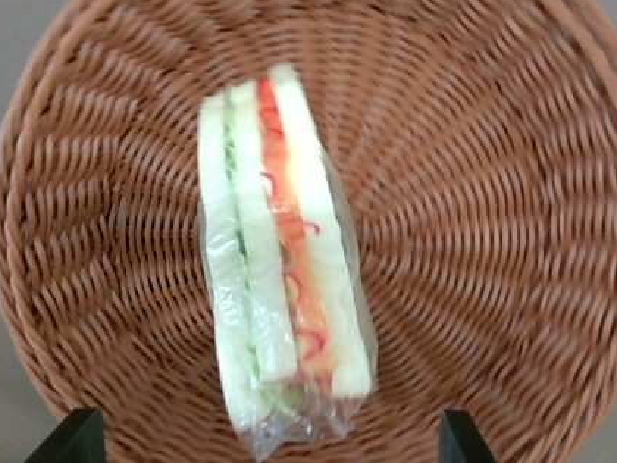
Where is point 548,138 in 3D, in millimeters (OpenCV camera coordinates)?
(114, -44, 267)

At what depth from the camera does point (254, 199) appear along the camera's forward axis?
212 millimetres

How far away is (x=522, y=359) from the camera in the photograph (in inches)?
11.20

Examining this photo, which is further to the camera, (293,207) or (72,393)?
(72,393)

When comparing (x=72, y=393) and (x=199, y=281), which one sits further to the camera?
(x=199, y=281)

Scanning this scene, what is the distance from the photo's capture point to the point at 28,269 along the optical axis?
255mm

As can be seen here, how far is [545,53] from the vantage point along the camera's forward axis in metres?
0.240

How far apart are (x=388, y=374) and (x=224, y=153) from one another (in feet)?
0.489

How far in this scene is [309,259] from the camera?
0.198 metres

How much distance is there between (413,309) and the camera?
29.2 cm

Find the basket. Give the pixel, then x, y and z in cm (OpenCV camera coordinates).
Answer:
[506, 169], at (9.7, -3.0, 27.8)

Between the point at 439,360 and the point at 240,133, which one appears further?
the point at 439,360

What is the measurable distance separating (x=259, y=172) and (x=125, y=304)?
125 millimetres

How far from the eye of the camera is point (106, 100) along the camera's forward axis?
0.852ft

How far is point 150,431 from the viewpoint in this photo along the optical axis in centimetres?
28.1

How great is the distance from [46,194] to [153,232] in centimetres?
5.2

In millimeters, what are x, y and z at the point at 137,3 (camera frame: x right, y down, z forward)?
(-70, -93, 234)

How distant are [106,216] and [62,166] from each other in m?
0.039
